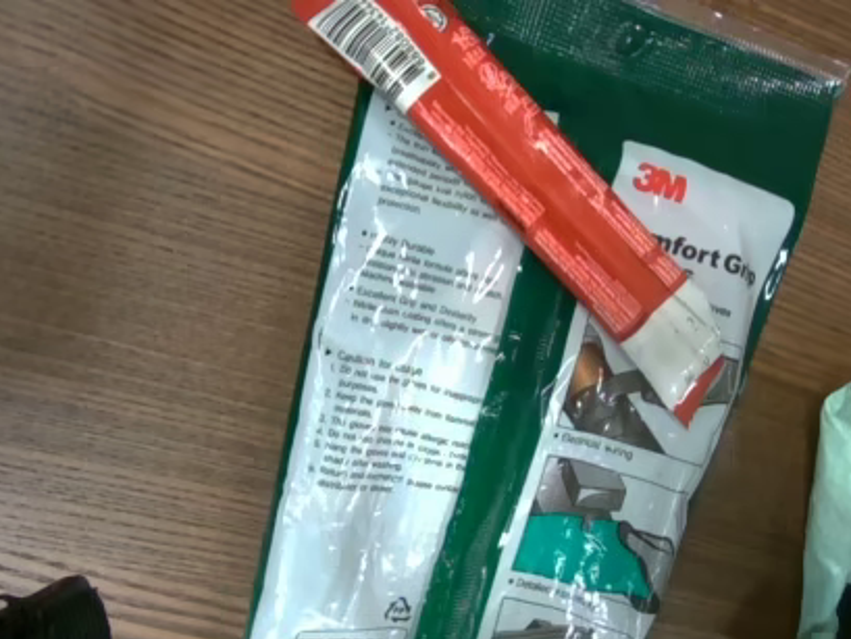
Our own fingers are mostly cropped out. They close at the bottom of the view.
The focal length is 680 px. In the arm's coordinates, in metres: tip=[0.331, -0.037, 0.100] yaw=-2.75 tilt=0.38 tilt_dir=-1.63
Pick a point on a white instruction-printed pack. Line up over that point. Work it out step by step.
White instruction-printed pack: at (494, 467)
Where the gripper would land: (424, 452)
Gap right in the picture ≈ 0.021 m
Gap up in the picture ≈ -0.005 m
Picture right, in the arm's axes = (cos(yaw), sin(yaw)) = (cos(-2.75), sin(-2.75)) = (-0.924, -0.382)
Picture up, in the arm's axes = (-sin(yaw), cos(yaw)) = (0.382, -0.924)
Move = gap right · picture right + gap up · picture up = 0.021 · (-0.924, -0.382) + (-0.005) · (0.382, -0.924) = (-0.021, -0.003) m
New position = tip + move = (0.331, -0.037) + (-0.021, -0.003) = (0.310, -0.040) m
Length of the move = √((-0.021)² + (-0.003)²) = 0.021 m
Lined up before moving (within 0.02 m)? 0.021 ≥ 0.02, so no
